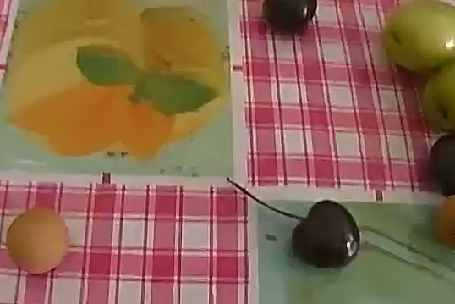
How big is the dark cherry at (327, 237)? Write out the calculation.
True size ≈ 2.7 cm
Edges: (305, 262), (350, 213)
Apparent size = √((350 − 305)² + (262 − 213)²) = 67 px
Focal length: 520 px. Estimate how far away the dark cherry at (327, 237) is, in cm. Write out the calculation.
Distance from the camera = focal length × true size ÷ apparent size = 520 × 2.7 ÷ 67 = 21.0 cm
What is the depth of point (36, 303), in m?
0.21
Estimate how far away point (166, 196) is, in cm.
22.4
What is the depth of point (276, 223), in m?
0.22
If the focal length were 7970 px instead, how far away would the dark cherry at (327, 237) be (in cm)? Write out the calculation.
Distance from the camera = focal length × true size ÷ apparent size = 7970 × 2.7 ÷ 67 = 321.2 cm
